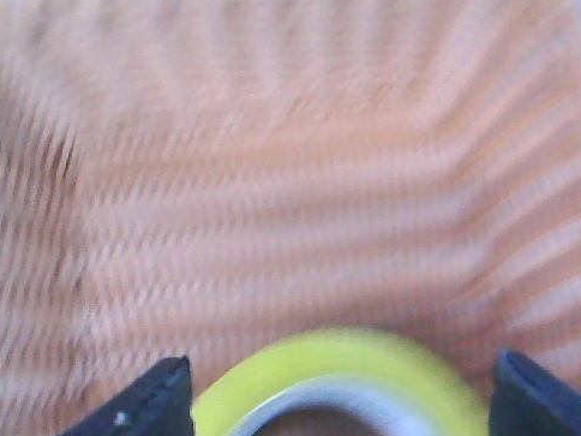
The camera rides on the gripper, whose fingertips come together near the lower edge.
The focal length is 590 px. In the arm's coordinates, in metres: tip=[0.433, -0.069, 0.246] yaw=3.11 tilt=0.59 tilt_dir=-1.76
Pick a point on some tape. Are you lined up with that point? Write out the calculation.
Tape: at (381, 377)
Going straight down, the gripper lands at: (298, 408)
Gap right in the picture ≈ 0.022 m
Gap up in the picture ≈ 0.011 m
Picture right, in the arm's axes = (cos(yaw), sin(yaw)) = (cos(3.11), sin(3.11)) = (-1.000, 0.032)
Picture up, in the arm's axes = (-sin(yaw), cos(yaw)) = (-0.032, -1.000)
Move = gap right × picture right + gap up × picture up = 0.022 × (-1.000, 0.032) + 0.011 × (-0.032, -1.000) = (-0.022, -0.010) m
Target = tip + move = (0.433, -0.069) + (-0.022, -0.010) = (0.411, -0.079) m
Length of the move = √((-0.022)² + (-0.010)²) = 0.024 m
Lined up (within 0.02 m)? 0.024 ≥ 0.02, so no
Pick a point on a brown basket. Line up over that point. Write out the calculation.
Brown basket: at (208, 178)
Going straight down, the gripper lands at: (298, 408)
Gap right in the picture ≈ -0.041 m
Gap up in the picture ≈ 0.090 m
Picture right, in the arm's axes = (cos(yaw), sin(yaw)) = (cos(3.11), sin(3.11)) = (-1.000, 0.032)
Picture up, in the arm's axes = (-sin(yaw), cos(yaw)) = (-0.032, -1.000)
Move = gap right × picture right + gap up × picture up = -0.041 × (-1.000, 0.032) + 0.090 × (-0.032, -1.000) = (0.038, -0.091) m
Target = tip + move = (0.433, -0.069) + (0.038, -0.091) = (0.471, -0.160) m
Length of the move = √(0.038² + (-0.091)²) = 0.099 m
Lined up to begin with (within 0.02 m)? 0.099 ≥ 0.02, so no
